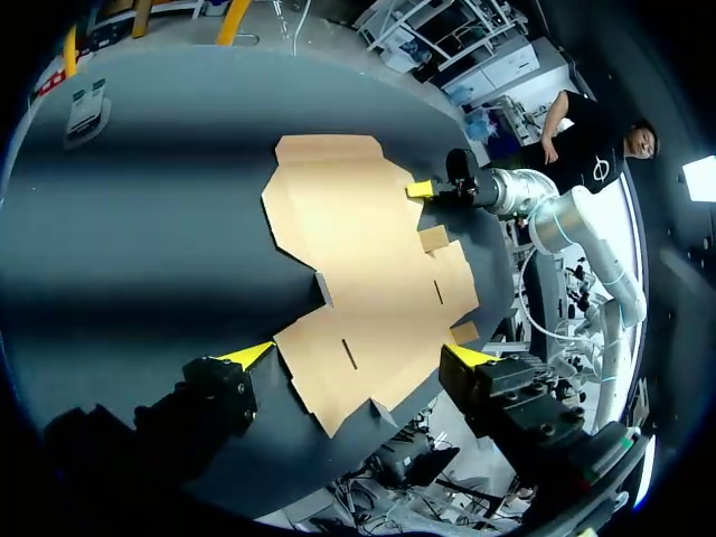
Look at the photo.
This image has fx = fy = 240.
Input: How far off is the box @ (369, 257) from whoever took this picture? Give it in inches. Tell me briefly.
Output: The box @ (369, 257) lies at roughly 12.3 inches from the camera.
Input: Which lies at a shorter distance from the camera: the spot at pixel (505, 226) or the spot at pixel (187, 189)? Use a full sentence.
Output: Between the spot at pixel (505, 226) and the spot at pixel (187, 189), the one that comes first in depth is the spot at pixel (187, 189).
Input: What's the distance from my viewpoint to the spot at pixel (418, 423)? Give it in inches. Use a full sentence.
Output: The spot at pixel (418, 423) appears at a camera distance of 49.3 inches.
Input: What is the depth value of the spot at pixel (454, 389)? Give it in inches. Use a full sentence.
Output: The estimated depth of the spot at pixel (454, 389) from the camera is 3.4 inches.
